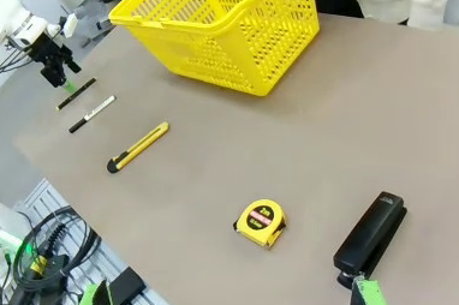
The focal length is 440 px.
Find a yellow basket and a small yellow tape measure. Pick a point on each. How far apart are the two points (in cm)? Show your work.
Yellow basket: at (186, 7), depth ~ 91.5 cm
Small yellow tape measure: at (262, 222), depth ~ 56.6 cm
Difference in the image plane ~ 43.1 cm
Depth difference = 91.5 - 56.6 = 34.9 cm
Distance = sqrt(difference in the image plane**2 + depth difference**2) = sqrt(43.1**2 + 34.9**2) = 55.5 cm
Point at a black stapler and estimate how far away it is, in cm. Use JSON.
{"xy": [368, 240], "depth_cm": 45.7}
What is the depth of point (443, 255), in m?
0.449
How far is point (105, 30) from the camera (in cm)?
366.1
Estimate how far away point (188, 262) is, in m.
0.610
